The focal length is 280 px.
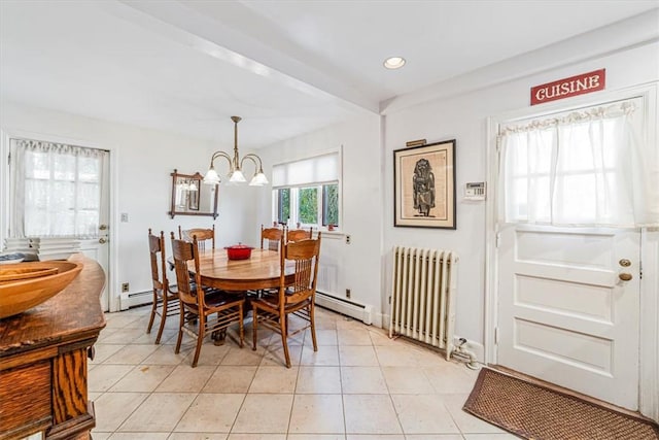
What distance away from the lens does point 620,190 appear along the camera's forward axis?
1738 millimetres

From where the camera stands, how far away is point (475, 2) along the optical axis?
157 centimetres

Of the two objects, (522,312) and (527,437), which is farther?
(522,312)

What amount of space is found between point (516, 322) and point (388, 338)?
3.64ft

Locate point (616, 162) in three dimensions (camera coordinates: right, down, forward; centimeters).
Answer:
(180, -36, 176)

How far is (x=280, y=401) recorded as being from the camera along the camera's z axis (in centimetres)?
185

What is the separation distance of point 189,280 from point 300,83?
1.90 metres

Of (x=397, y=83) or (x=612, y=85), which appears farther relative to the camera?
(x=397, y=83)

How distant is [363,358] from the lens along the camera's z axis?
2400 mm

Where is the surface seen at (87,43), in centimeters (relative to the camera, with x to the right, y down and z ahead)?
(-162, -117, 187)

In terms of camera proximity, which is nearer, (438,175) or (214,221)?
(438,175)

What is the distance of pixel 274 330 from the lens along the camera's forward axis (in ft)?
8.05

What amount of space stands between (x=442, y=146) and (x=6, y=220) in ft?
14.2

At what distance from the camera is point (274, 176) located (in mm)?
4484

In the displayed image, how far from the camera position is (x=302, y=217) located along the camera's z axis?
13.6 ft

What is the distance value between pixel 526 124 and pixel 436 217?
980 mm

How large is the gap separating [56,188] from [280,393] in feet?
11.0

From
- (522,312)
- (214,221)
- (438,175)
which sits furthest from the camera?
(214,221)

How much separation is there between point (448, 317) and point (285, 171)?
3.00m

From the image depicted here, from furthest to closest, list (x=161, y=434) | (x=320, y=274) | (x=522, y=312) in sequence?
(x=320, y=274) > (x=522, y=312) > (x=161, y=434)

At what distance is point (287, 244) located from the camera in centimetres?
226

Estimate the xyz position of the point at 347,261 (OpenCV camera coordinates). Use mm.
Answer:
(216, 495, 3367)

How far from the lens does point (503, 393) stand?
1.94m
